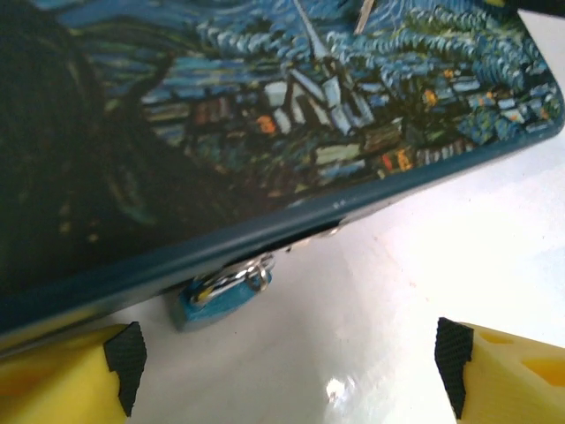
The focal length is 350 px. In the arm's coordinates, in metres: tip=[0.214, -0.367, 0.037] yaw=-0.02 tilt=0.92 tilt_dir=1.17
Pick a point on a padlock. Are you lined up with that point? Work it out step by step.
Padlock: at (221, 296)
Where the gripper would land, going straight down: (258, 342)
Offset right in the picture ≈ -0.016 m
Offset up in the picture ≈ 0.013 m
Picture right, in the arm's axes = (cos(yaw), sin(yaw)) = (cos(-0.02), sin(-0.02)) = (1.000, -0.020)
Picture up, in the arm's axes = (-sin(yaw), cos(yaw)) = (0.020, 1.000)
Move = offset right × picture right + offset up × picture up = -0.016 × (1.000, -0.020) + 0.013 × (0.020, 1.000) = (-0.016, 0.013) m
Target = tip + move = (0.214, -0.367) + (-0.016, 0.013) = (0.198, -0.354) m
Length of the move = √((-0.016)² + 0.013²) = 0.021 m
Lined up (within 0.02 m)? 0.021 ≥ 0.02, so no
